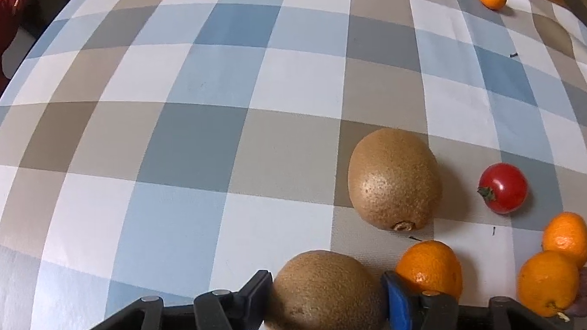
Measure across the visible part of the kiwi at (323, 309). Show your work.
Actual size ~ 4.7 cm
Edge pixels: (270, 295), (382, 326)
Apparent size = sqrt((382 - 270)**2 + (326 - 295)**2) = 116 px
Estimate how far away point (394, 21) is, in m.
0.27
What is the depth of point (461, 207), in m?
0.20
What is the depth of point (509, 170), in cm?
18.6
